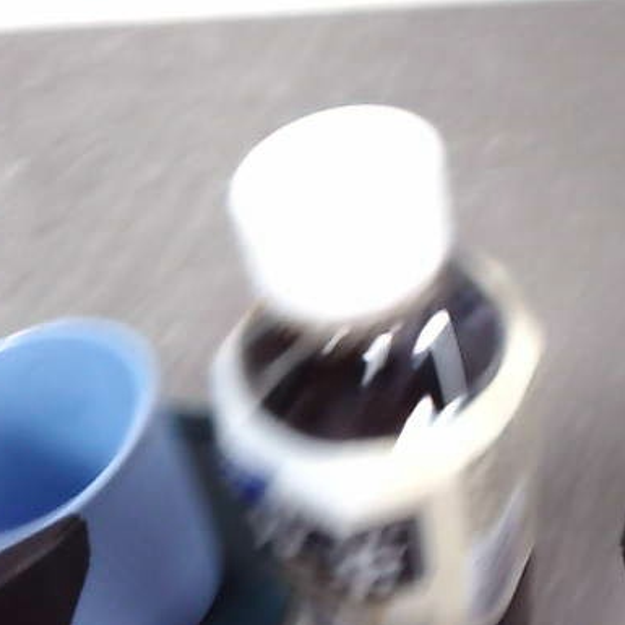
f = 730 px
Query: Under 9 centimetres from my fingertips to the white cap @ x=340, y=198?
Result: Yes.
Query: How far is the cup @ x=41, y=431 displaced sideways from the gripper fingers?
Result: Left by 11.4 centimetres.
Query: Advance the TCP 6.8 centimetres along its approach direction: would it remain short of the cup @ x=41, y=431?
Result: Yes.
Query: How far does the dark tea bottle @ x=372, y=377 lie from the point of view of this shot?
Result: 11.8 centimetres.
Query: How far do I need to slide sideways to line up with the dark tea bottle @ x=372, y=377?
Result: Right by 0.2 centimetres.
Query: Which vertical adjustment, up or down in the camera picture, aims the jaws straight at the dark tea bottle @ x=372, y=377?
Result: Up.
